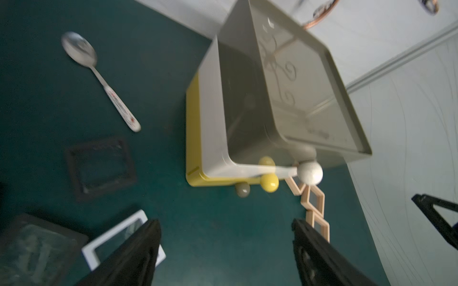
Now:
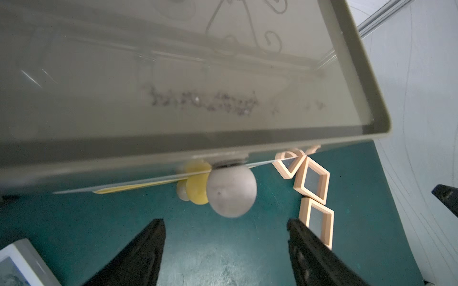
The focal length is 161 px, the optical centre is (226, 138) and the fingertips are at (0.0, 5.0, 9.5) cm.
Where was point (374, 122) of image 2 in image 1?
[364, 150]
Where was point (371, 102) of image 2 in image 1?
[360, 136]
